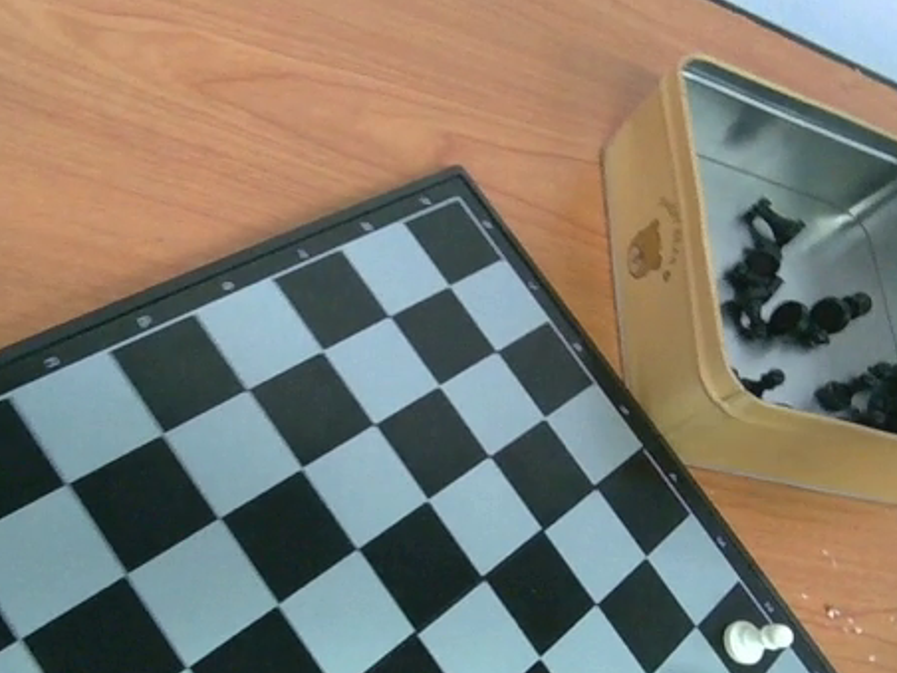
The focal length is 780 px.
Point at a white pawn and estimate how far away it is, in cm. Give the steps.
Location: (749, 642)
Endpoints: (725, 643), (790, 643)
Size in the image = 790 − 725 = 65 px
Physical size ≈ 2.2 cm
Distance = focal length × physical size / size in the image = 780 × 2.2 / 65 = 26.4 cm
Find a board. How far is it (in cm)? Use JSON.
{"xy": [334, 485], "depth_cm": 25.3}
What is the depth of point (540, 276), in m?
0.323
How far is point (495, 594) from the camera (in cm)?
26.1
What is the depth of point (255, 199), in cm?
30.3
